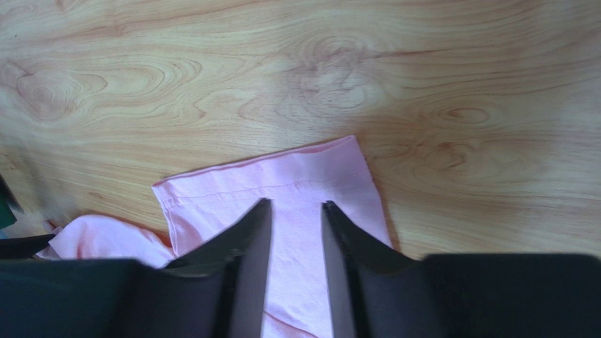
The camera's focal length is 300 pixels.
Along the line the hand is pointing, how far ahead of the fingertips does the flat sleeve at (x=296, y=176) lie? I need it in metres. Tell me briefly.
0.019 m more.
